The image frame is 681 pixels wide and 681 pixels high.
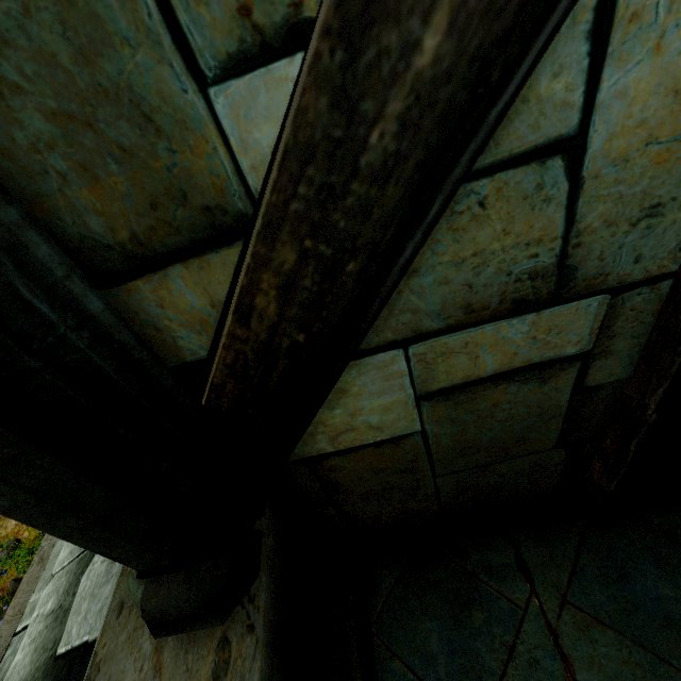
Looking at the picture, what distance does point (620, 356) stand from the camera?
107cm

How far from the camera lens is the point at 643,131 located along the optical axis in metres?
0.64

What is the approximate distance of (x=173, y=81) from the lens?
1.61 ft

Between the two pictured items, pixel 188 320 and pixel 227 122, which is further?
pixel 188 320

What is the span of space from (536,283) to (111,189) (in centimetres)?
92

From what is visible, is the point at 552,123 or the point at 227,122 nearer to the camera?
the point at 227,122

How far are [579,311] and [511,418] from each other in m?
0.48

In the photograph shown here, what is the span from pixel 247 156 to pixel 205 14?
172mm

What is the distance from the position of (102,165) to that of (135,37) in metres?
0.19

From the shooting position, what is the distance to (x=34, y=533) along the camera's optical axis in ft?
29.1

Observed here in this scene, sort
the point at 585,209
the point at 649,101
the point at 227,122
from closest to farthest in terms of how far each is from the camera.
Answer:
the point at 227,122
the point at 649,101
the point at 585,209

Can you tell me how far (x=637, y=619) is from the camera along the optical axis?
4.43ft

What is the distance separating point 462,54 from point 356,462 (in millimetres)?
1216

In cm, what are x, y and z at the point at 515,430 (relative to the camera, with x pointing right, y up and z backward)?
(66, -34, -129)

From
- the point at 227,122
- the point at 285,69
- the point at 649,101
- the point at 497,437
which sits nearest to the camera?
the point at 285,69

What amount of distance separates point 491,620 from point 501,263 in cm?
157

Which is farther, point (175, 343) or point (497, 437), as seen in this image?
point (497, 437)

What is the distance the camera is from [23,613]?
7.35ft

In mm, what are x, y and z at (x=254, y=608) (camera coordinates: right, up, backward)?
(-256, -799, -1017)

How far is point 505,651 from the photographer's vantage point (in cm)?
139

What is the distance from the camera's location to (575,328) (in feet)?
3.16

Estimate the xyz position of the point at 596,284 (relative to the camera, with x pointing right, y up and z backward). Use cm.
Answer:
(65, 14, -87)

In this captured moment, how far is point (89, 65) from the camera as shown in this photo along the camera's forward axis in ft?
1.54
